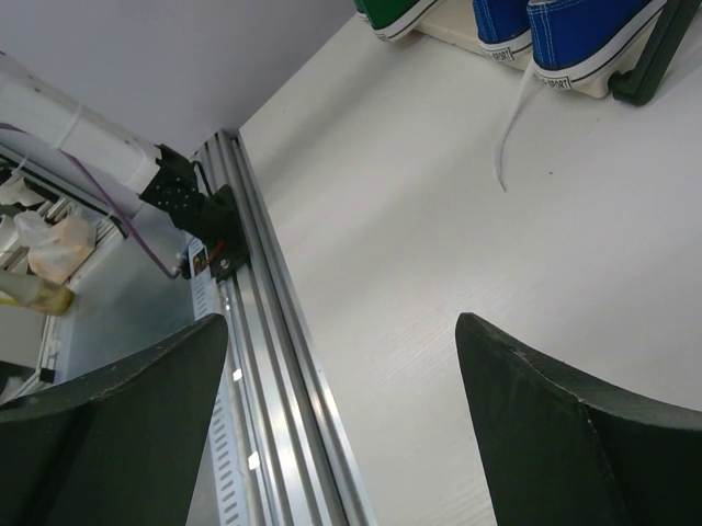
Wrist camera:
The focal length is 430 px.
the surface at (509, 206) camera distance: 401 mm
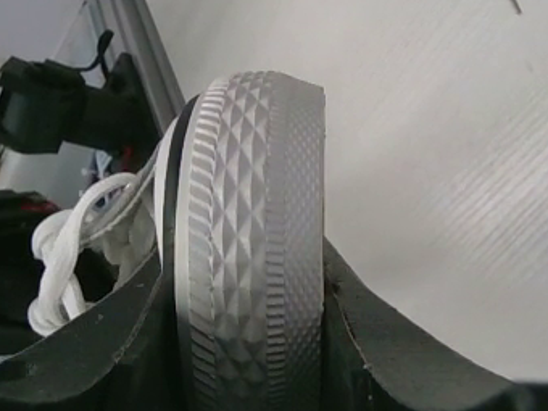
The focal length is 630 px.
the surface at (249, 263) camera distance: 100 mm
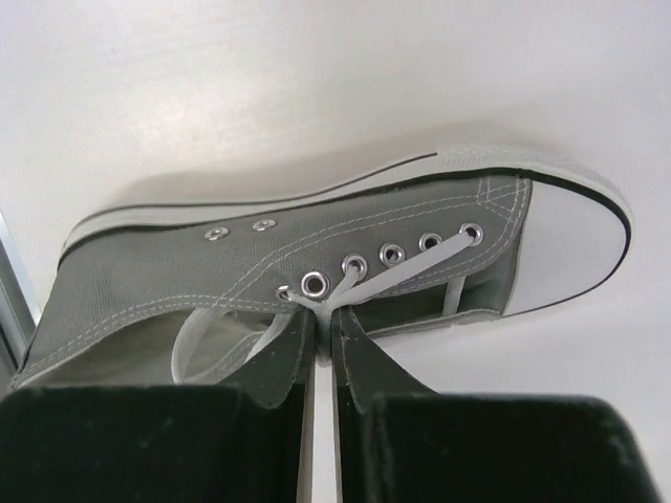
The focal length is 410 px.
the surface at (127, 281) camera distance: 144 mm
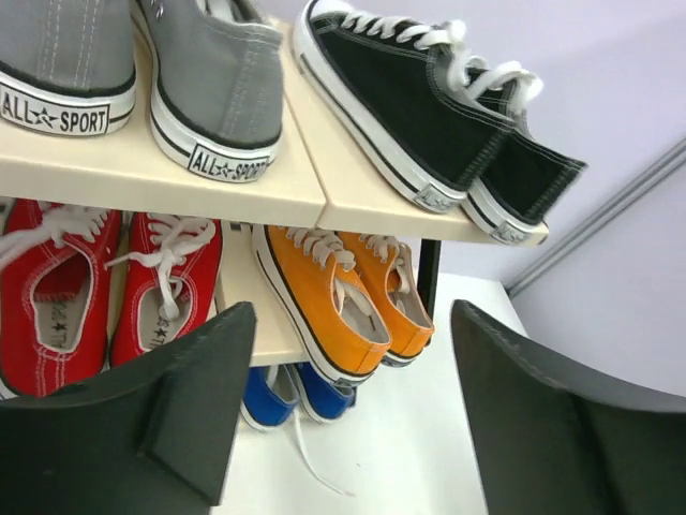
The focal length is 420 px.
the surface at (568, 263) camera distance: 1033 mm
